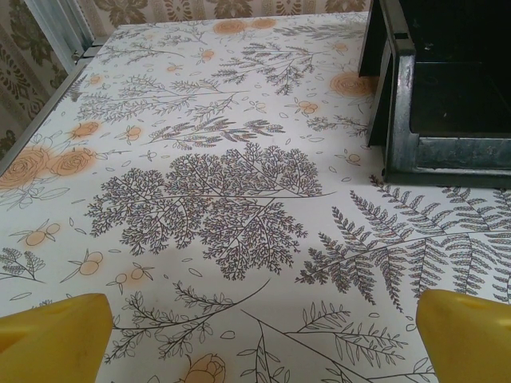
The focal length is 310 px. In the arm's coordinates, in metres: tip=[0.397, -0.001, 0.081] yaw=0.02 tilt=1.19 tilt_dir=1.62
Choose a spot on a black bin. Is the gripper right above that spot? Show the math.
Black bin: at (448, 103)
Where the gripper would land: (273, 361)
Error right in the image ≈ 0.146 m
Error up in the image ≈ 0.178 m
Image right, in the arm's axes = (cos(yaw), sin(yaw)) = (cos(0.02), sin(0.02)) = (1.000, 0.020)
Image up, in the arm's axes = (-sin(yaw), cos(yaw)) = (-0.020, 1.000)
Move = error right × image right + error up × image up = 0.146 × (1.000, 0.020) + 0.178 × (-0.020, 1.000) = (0.142, 0.181) m
New position = tip + move = (0.397, -0.001) + (0.142, 0.181) = (0.539, 0.180) m
Length of the move = √(0.142² + 0.181²) = 0.230 m
Lined up (within 0.02 m)? 0.230 ≥ 0.02, so no
